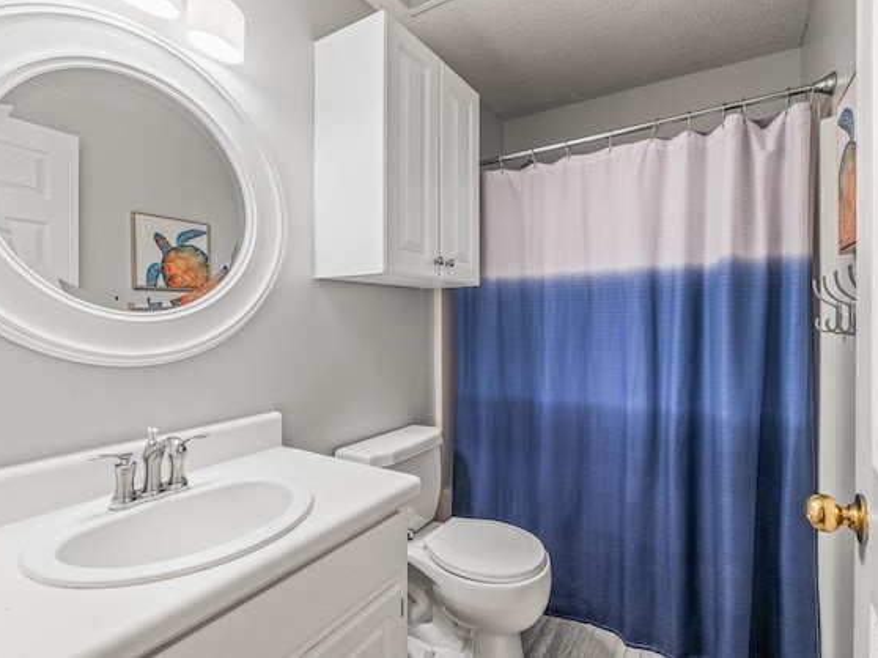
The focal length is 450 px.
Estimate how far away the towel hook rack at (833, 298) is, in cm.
123.9
